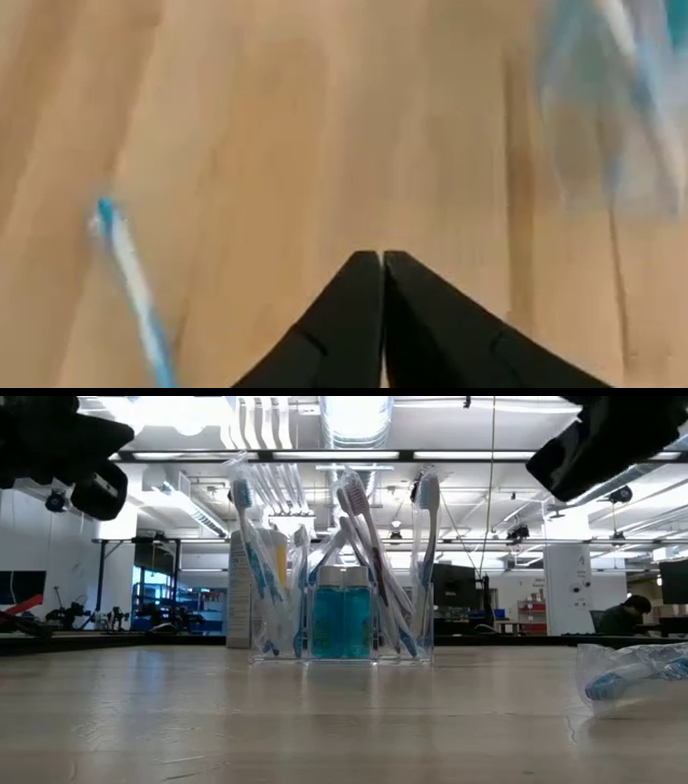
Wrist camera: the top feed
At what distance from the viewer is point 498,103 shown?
0.29 meters

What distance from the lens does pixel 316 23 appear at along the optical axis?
312mm

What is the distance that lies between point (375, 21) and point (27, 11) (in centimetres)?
18.7

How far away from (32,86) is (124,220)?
0.09 meters

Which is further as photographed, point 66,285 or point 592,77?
point 592,77

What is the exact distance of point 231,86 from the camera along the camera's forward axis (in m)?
0.30

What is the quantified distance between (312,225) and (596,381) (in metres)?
0.21

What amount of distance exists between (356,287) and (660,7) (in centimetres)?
19.4

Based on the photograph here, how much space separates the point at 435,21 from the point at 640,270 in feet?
0.50

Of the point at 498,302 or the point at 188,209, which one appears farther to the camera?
the point at 188,209

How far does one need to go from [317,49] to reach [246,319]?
0.454ft

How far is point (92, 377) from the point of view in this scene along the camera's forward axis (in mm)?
240

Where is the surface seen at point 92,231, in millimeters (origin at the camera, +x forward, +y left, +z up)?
(266, 110, -16)

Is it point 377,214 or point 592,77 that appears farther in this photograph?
point 592,77

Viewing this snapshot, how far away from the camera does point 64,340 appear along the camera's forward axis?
0.810 feet

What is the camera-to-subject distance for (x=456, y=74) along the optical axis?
29.7 centimetres

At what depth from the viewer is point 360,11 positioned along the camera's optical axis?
12.42 inches

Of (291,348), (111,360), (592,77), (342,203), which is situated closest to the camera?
(291,348)

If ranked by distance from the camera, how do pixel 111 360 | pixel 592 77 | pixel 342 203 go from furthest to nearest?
pixel 592 77, pixel 342 203, pixel 111 360

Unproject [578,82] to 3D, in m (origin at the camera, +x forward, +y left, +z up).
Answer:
(0.294, -0.113, 0.053)

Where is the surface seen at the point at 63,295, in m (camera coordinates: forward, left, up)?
(0.255, 0.118, -0.042)

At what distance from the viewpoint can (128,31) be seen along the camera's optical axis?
31.3 cm

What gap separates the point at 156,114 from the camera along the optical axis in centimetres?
29.1
